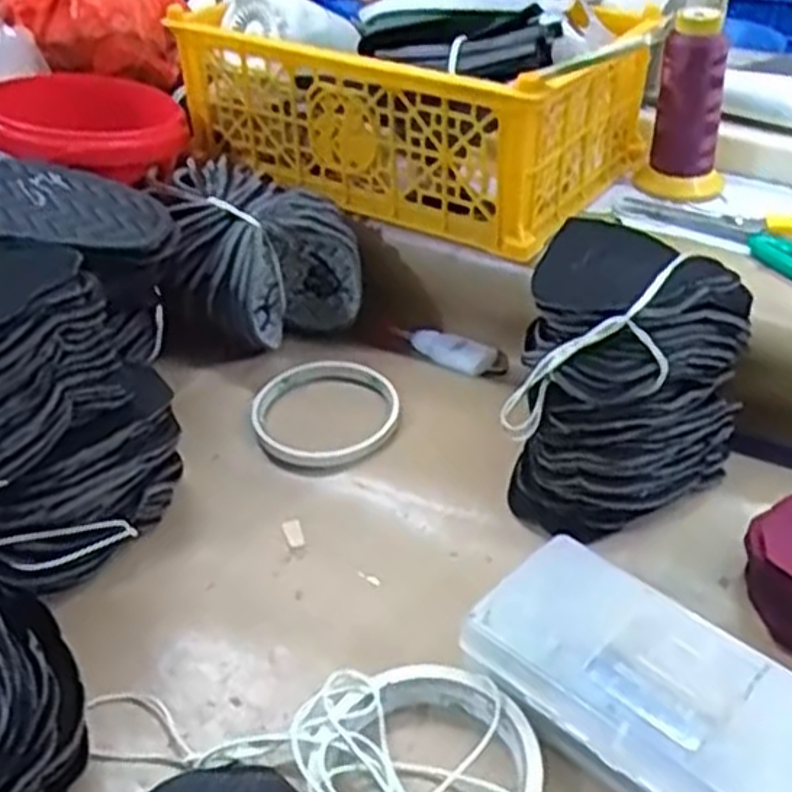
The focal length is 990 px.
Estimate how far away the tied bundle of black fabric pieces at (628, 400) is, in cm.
52.3
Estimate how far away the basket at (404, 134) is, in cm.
68.2
